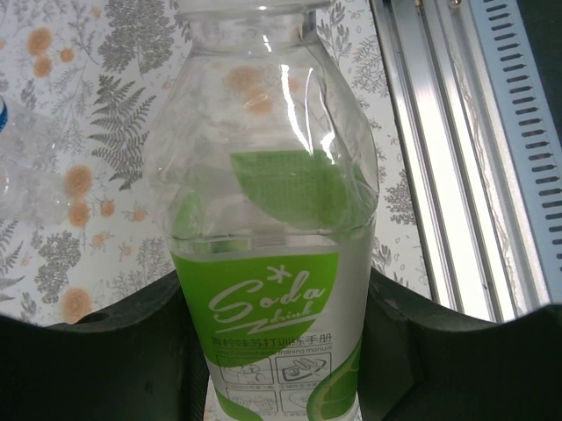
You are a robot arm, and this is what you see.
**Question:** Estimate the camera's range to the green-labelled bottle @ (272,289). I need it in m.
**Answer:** Around 0.081 m.

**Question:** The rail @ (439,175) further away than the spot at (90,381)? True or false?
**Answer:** True.

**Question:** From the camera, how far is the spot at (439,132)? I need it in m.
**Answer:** Around 0.329 m.

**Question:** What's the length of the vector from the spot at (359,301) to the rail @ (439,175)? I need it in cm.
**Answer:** Around 27.2 cm.

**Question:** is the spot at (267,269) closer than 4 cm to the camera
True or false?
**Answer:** False.

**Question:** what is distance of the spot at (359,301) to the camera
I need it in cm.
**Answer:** Around 9.3 cm.

